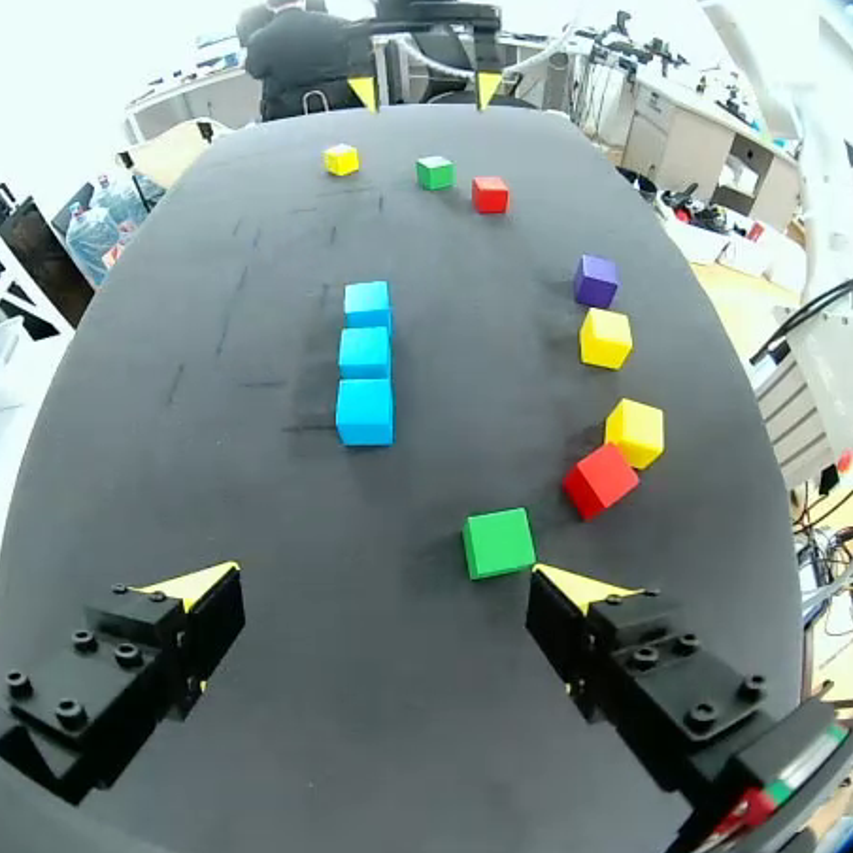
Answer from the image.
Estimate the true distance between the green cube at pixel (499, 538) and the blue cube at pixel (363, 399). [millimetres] Just about 109 millimeters.
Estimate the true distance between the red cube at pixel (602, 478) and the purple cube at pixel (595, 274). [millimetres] Just about 171 millimeters.
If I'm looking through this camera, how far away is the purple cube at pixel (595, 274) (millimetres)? Estimated at 265 millimeters.
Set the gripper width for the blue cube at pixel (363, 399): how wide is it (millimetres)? That'd be about 32 millimeters.
